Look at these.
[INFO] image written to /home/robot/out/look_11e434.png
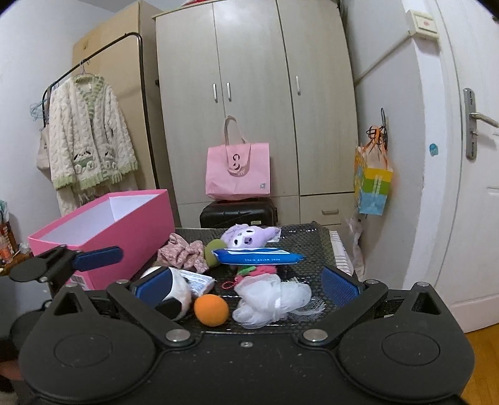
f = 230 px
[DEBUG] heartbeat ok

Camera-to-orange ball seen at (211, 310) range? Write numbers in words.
Ten inches.

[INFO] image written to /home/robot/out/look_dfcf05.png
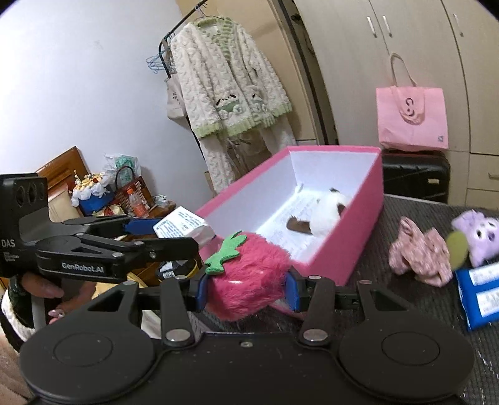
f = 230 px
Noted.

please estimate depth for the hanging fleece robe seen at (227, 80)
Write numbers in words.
Thirty-seven inches.

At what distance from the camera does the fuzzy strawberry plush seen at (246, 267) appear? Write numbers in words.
Five inches.

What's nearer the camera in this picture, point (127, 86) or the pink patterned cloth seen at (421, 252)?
The pink patterned cloth seen at (421, 252).

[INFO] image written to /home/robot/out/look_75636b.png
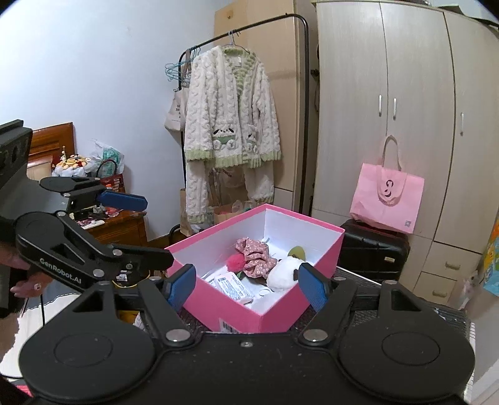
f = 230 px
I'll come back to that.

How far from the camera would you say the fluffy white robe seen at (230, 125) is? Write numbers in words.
Forty-two inches.

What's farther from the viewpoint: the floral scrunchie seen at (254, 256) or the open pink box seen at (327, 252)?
The floral scrunchie.

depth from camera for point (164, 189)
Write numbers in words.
Sixty-four inches.

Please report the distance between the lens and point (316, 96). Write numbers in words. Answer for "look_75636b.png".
Fifty inches.

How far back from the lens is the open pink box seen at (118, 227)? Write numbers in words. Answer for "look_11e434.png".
Fourteen inches.

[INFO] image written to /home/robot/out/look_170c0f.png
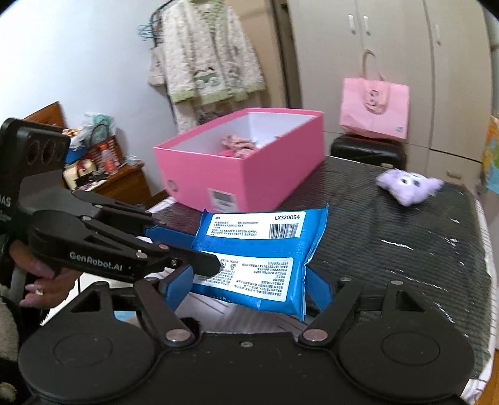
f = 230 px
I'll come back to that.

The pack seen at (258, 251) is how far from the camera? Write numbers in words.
Six inches.

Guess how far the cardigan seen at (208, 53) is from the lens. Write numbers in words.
Thirty-seven inches.

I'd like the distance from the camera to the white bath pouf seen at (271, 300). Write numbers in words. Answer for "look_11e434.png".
Nine inches.

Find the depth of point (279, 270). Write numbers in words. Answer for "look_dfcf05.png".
Five inches.

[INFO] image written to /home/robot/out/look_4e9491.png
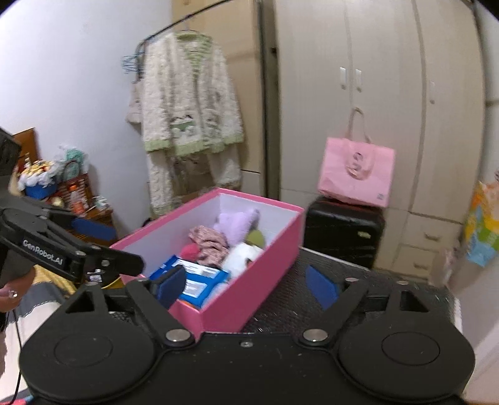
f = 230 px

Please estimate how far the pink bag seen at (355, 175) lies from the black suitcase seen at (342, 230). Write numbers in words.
Ten inches.

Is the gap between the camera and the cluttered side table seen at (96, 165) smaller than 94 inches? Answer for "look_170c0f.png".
Yes.

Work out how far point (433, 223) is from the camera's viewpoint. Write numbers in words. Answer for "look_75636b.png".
Thirty-four inches.

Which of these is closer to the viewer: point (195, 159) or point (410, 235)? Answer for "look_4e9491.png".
Point (410, 235).

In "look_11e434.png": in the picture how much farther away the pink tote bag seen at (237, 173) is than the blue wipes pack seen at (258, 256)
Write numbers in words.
Thirty inches.

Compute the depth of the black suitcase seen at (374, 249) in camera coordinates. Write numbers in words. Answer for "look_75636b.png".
Thirty-five inches.

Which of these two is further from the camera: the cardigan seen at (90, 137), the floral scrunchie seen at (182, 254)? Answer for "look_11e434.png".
The cardigan.

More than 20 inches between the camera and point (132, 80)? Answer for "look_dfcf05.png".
Yes.

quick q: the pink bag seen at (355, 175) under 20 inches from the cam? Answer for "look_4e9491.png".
No.

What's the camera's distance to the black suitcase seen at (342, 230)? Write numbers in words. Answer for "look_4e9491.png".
Thirty-six inches.

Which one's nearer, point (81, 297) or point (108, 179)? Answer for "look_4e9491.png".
Point (81, 297).

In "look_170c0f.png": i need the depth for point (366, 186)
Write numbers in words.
Fifteen inches.

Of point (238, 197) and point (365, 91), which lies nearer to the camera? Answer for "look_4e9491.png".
Point (238, 197).

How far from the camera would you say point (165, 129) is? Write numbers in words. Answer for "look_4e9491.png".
Thirty-seven inches.

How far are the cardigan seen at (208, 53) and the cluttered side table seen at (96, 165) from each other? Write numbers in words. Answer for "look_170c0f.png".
Thirty-four inches.

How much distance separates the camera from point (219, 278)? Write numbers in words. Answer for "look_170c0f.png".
Seven inches.

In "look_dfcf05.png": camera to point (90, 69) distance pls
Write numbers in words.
Thirty-nine inches.

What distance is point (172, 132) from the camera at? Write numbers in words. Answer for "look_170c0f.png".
Sixty-five inches.

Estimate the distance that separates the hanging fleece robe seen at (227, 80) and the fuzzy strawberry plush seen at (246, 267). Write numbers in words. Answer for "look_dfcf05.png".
Forty-two inches.

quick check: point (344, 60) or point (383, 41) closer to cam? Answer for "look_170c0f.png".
Point (383, 41).

